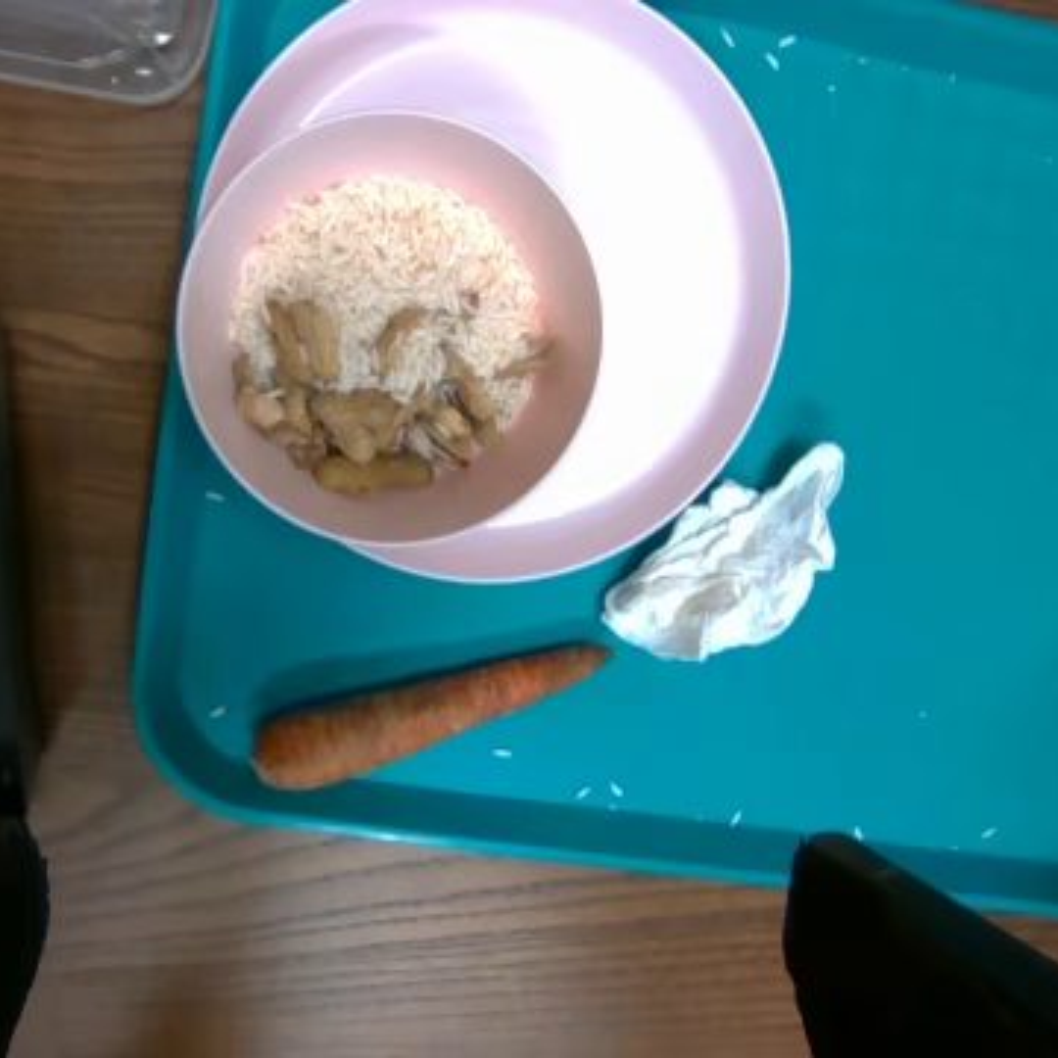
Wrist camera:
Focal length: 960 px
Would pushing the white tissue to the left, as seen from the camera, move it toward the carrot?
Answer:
yes
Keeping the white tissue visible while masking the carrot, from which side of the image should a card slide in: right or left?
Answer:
left
